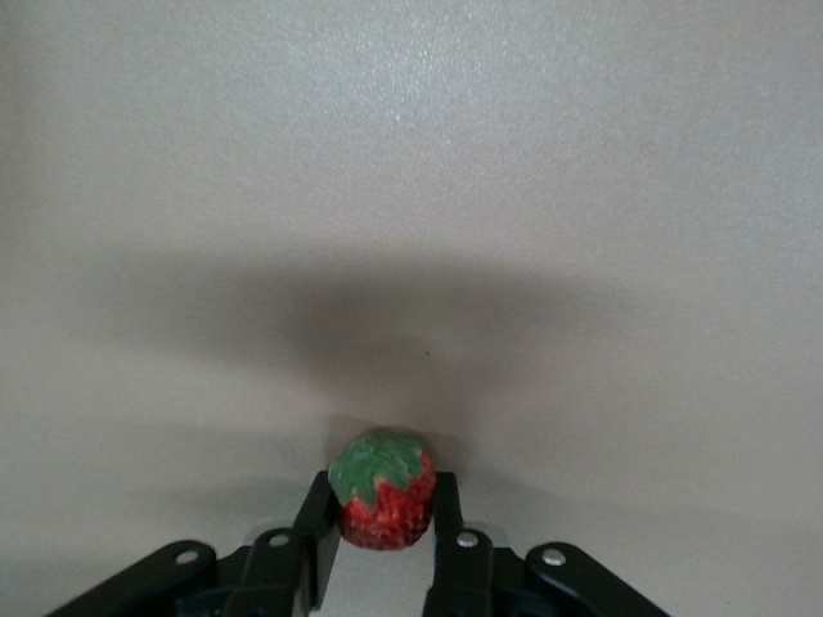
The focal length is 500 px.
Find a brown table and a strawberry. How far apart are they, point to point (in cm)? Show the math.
Brown table: pixel (412, 193), depth ≈ 13.7 cm
Strawberry: pixel (382, 489), depth ≈ 13.7 cm
Difference in the image plane ≈ 8.2 cm
Depth difference = 13.7 - 13.7 = 0.0 cm
Straight-line distance = √(difference in the image plane² + depth difference²) = √(8.2² + 0.0²) = 8.2 cm
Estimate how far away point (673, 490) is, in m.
0.16
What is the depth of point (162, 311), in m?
0.14
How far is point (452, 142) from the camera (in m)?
0.13
